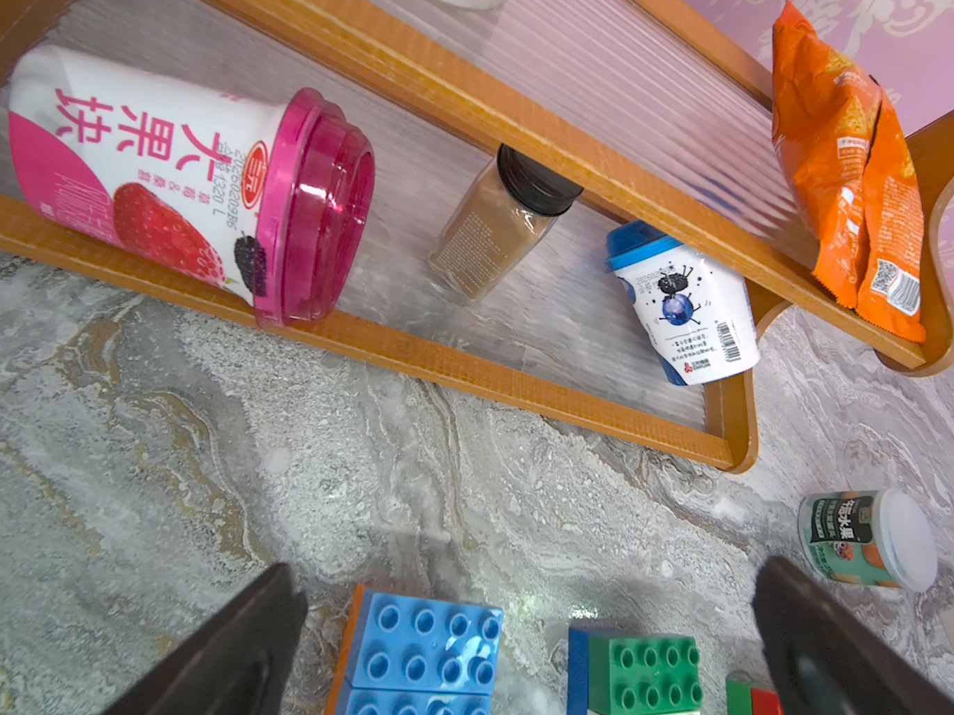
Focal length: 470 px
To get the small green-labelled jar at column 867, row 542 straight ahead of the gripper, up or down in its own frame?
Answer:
down
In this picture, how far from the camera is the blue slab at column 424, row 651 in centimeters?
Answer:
about 20.3 centimetres
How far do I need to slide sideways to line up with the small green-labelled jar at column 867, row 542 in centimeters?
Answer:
right by 25.7 centimetres
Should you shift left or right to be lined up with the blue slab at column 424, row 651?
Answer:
left
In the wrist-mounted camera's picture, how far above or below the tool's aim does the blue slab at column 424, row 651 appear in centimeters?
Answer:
down by 12.5 centimetres
